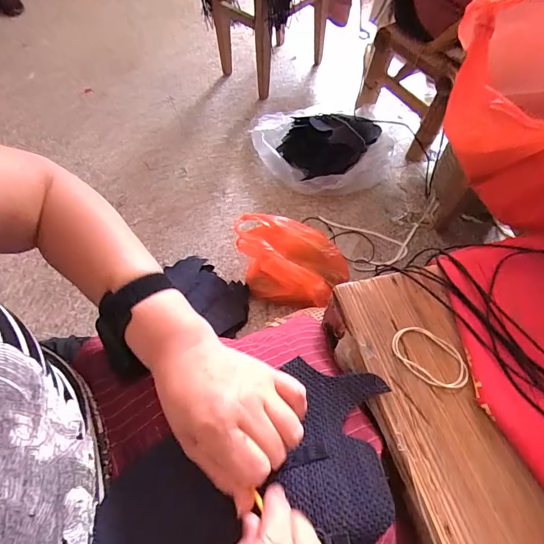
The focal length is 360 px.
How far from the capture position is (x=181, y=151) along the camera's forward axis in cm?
108.8

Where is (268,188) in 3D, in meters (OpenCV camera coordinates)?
(-0.011, -0.239, 1.033)

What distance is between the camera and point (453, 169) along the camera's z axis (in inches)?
39.97

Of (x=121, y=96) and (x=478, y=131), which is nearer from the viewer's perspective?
(x=478, y=131)

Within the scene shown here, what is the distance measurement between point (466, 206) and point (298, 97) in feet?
2.229

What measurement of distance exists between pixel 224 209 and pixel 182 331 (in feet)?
2.410

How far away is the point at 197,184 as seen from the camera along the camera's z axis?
3.422ft

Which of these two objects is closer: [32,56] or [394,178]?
[394,178]

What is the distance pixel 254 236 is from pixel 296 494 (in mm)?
600

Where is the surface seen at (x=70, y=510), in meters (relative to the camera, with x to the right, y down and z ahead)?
(-0.132, 0.156, 0.250)

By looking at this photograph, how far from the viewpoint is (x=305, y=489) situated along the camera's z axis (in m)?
0.288

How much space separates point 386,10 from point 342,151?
0.440m

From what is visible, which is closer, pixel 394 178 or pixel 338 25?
pixel 394 178

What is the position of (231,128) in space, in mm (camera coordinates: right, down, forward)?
(-130, -458, 1151)

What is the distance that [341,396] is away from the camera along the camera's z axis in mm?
327

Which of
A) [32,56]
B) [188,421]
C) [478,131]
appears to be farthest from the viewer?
[32,56]

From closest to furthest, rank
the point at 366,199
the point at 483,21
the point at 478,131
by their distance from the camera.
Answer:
1. the point at 483,21
2. the point at 478,131
3. the point at 366,199

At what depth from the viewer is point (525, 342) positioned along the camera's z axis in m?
0.338

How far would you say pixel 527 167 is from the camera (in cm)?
44.6

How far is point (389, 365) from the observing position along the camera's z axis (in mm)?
338

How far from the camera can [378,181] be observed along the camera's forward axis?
40.17 inches

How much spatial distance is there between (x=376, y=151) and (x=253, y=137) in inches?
14.59

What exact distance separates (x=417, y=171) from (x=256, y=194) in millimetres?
518
